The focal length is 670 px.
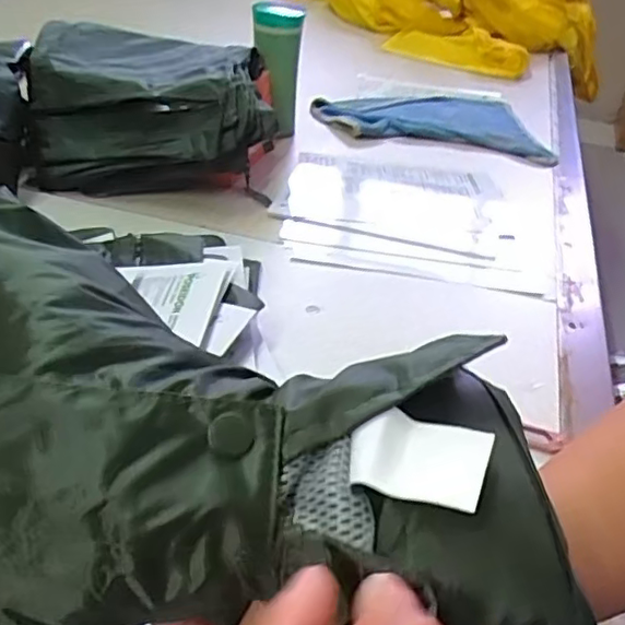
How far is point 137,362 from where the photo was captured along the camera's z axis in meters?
0.219

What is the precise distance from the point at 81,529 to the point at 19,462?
0.093 ft

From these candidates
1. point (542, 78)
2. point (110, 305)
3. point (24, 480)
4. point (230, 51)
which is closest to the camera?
point (24, 480)

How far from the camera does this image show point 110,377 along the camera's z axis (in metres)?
0.212

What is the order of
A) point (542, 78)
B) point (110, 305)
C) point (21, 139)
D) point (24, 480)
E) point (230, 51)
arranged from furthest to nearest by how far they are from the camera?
point (542, 78), point (230, 51), point (21, 139), point (110, 305), point (24, 480)

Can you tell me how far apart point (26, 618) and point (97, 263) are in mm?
129

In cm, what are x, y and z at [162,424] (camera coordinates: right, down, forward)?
(-4.6, 3.4, 20.2)

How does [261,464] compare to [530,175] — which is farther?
[530,175]

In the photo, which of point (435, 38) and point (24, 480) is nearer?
point (24, 480)

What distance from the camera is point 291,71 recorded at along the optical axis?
1.156m

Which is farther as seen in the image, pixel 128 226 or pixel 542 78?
pixel 542 78

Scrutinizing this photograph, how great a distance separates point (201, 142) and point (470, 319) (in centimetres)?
38.1

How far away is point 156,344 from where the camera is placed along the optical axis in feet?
0.751

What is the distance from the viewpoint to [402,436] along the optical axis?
207mm

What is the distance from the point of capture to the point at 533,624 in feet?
0.605

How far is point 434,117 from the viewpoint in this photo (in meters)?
1.238

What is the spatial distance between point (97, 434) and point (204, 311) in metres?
0.393

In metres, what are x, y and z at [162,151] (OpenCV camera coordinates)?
(-0.183, -0.196, 0.811)

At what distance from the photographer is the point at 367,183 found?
1.064 metres

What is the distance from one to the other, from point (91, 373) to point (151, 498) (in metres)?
0.046

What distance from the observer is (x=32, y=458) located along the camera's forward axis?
19.6 cm

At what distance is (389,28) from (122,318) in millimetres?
1870

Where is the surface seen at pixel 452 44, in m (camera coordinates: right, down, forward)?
(0.376, -0.718, 1.805)
